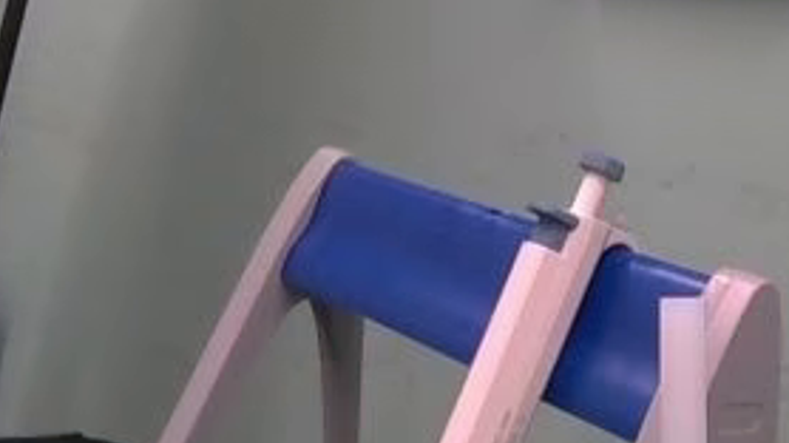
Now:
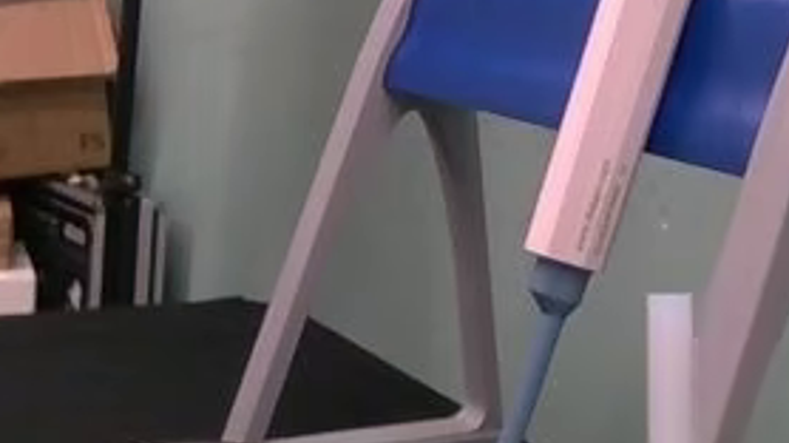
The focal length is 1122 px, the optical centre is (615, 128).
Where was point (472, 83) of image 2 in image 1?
[373, 295]
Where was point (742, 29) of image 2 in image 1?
[638, 299]
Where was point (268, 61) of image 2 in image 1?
[119, 162]
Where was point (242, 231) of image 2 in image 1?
[66, 334]
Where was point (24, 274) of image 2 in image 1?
out of view
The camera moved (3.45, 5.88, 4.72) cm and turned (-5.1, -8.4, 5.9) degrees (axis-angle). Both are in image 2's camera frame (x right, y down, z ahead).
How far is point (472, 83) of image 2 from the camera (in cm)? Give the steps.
In image 1: (373, 295)
Lens distortion: small
Corrected for the turn = (373, 295) rotated by (5.1, 8.4, -5.9) degrees = (555, 207)
Parallax in y = 207 - 83 = 124 px
Pixels from centre = 207 - 128 = 79 px
Depth = (focal length · move down - pixels from centre · move ahead) / parallax = (1122 · 5.88 - 79 · 4.72) / 124 = (6597.36 - 372.88) / 124 = 6224.48 / 124 = 50.2 cm
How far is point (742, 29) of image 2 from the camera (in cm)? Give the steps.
In image 1: (638, 299)
Lens distortion: small
Corrected for the turn = (638, 299) rotated by (5.1, 8.4, -5.9) degrees = (816, 188)
Parallax in y = 188 - 29 = 159 px
Pixels from centre = 188 - 128 = 60 px
Depth = (focal length · move down - pixels from centre · move ahead) / parallax = (1122 · 5.88 - 60 · 4.72) / 159 = (6597.36 - 283.2) / 159 = 6314.16 / 159 = 39.7 cm
